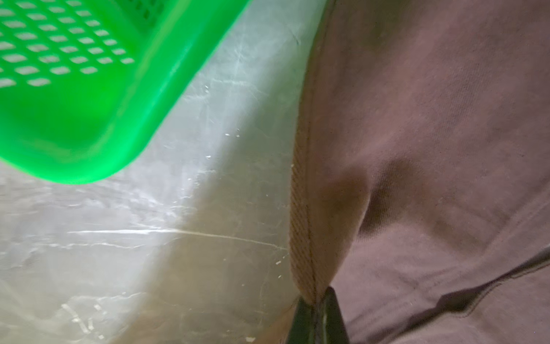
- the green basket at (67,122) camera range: 13 centimetres
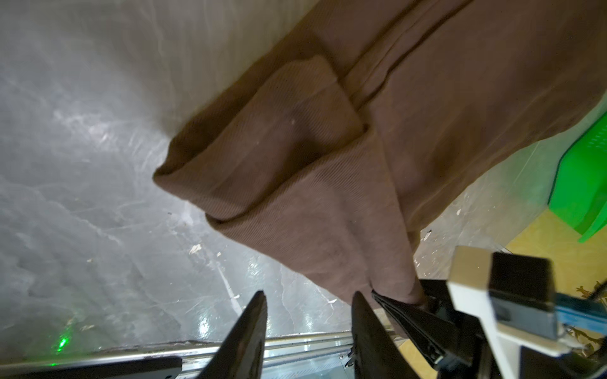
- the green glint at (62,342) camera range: 15 centimetres
